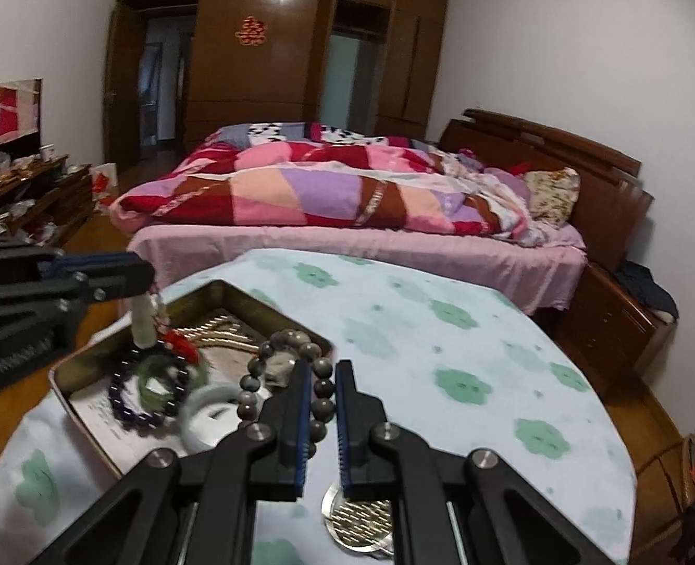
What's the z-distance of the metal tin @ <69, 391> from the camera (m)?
0.172 m
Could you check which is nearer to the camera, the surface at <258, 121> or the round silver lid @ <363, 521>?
the round silver lid @ <363, 521>
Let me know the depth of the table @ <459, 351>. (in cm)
34.9 cm
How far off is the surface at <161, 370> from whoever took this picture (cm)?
24.0 cm
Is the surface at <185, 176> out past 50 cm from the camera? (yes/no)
yes
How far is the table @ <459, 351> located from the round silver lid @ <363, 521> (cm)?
22.7 cm
